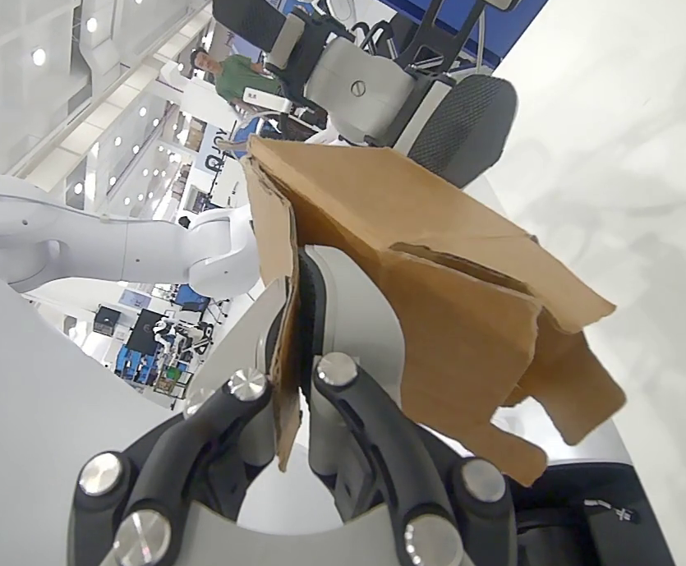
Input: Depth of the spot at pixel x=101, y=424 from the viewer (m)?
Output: 0.326
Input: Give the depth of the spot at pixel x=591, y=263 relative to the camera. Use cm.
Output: 36.9
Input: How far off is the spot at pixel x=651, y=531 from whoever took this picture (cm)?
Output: 55.1
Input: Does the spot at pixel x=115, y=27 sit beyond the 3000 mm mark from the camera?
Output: Yes.
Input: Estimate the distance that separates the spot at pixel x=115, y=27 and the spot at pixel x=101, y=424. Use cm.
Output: 671.8
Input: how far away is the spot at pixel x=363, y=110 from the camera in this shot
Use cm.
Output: 22.8
